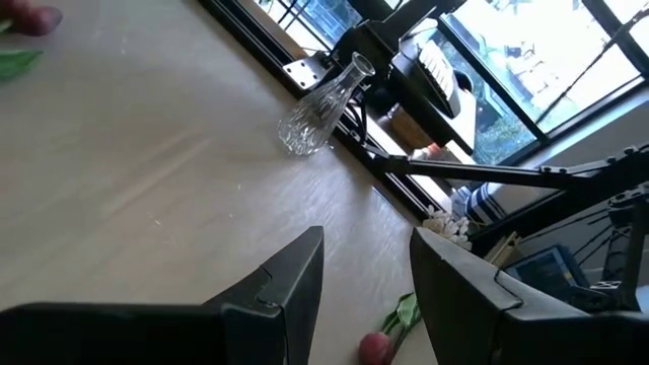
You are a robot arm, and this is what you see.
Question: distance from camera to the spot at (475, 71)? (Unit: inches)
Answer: 111.3 inches

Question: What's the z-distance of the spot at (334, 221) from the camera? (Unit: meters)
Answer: 0.420 meters

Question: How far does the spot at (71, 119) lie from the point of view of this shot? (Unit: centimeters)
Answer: 27.0 centimeters

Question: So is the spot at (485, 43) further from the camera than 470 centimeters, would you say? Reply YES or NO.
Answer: NO

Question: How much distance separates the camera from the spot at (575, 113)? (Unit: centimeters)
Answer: 267.6 centimeters

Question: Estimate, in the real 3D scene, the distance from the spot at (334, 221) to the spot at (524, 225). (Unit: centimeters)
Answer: 31.3 centimeters

